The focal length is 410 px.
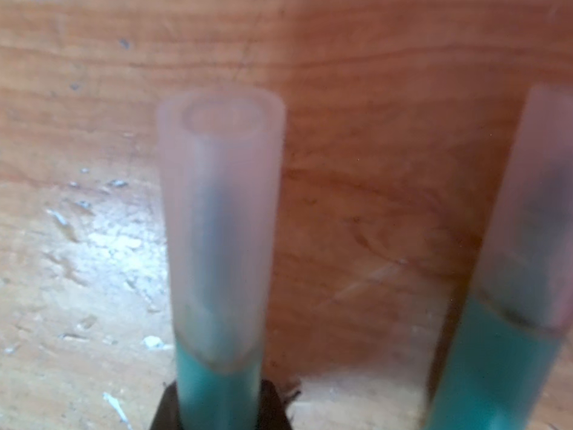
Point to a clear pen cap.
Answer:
[219, 208]

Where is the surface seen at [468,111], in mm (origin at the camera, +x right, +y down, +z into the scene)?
(30, -17, 74)

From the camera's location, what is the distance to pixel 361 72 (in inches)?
2.80

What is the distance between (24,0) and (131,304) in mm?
65

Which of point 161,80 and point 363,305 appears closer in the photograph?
point 161,80

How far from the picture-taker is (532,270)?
78mm

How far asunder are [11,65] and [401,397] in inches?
4.26

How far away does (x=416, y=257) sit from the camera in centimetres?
8.7

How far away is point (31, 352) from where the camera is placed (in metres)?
0.10

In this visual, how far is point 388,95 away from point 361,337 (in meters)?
0.05

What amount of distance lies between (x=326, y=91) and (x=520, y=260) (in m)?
0.04

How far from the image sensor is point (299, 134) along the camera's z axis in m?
0.08

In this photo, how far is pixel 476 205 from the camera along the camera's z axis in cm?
8.1

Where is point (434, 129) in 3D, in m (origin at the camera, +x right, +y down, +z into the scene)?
(0.025, -0.014, 0.075)

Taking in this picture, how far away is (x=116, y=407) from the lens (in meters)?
0.11

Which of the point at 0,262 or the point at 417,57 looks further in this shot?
the point at 0,262

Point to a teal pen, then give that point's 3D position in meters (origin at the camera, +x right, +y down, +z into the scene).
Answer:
(216, 423), at (-0.014, 0.036, 0.078)

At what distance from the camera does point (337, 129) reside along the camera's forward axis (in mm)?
76
